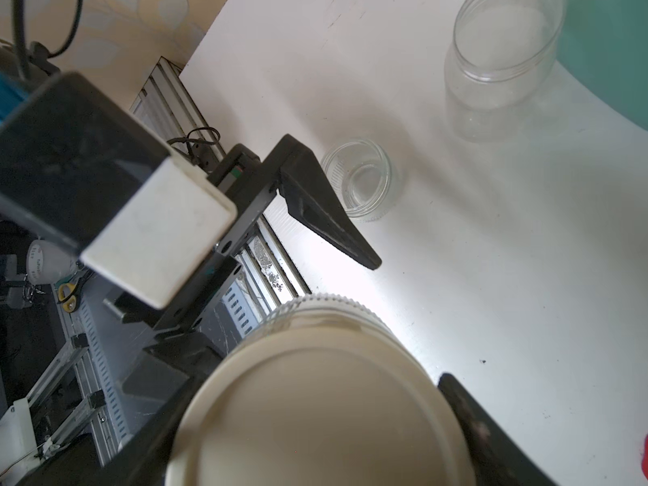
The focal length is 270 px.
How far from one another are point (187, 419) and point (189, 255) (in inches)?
1.60

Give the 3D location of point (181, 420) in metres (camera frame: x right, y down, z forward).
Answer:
(-0.040, 0.046, 0.076)

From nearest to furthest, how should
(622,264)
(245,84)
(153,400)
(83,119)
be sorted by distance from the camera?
(83,119)
(153,400)
(622,264)
(245,84)

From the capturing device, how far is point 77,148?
0.213 feet

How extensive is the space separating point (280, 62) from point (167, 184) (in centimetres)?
40.1

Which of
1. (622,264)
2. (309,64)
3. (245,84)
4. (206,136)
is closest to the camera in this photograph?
(622,264)

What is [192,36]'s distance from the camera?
526 mm

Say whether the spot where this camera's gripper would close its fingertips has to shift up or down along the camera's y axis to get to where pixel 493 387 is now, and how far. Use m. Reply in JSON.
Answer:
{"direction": "down", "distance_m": 0.087}

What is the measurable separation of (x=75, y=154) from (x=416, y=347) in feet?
1.06

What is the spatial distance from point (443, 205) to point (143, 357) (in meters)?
0.29

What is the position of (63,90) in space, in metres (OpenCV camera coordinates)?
(-0.063, -0.034, 0.064)

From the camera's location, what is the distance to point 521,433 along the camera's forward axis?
271mm

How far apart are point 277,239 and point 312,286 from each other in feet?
0.27

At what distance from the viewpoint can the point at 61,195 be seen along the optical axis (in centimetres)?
6.4

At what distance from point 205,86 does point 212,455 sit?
1.713 ft

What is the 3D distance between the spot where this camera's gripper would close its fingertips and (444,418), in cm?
4.1

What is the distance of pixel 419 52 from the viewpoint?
0.32 metres

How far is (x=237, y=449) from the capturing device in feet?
0.24

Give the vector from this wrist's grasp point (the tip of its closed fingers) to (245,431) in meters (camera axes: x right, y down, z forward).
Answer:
(-0.019, -0.002, -0.024)

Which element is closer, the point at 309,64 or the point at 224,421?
the point at 224,421

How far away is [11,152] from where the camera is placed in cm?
6.0

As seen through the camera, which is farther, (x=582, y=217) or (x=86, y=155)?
(x=582, y=217)

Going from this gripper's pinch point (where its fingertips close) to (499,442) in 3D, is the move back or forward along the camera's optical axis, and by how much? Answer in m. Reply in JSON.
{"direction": "back", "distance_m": 0.028}

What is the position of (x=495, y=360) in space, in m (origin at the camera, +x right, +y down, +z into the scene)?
(0.172, 0.111, 0.282)

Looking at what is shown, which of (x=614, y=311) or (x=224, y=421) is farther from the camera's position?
(x=614, y=311)

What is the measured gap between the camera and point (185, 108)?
480 mm

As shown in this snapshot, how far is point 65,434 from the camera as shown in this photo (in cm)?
60.2
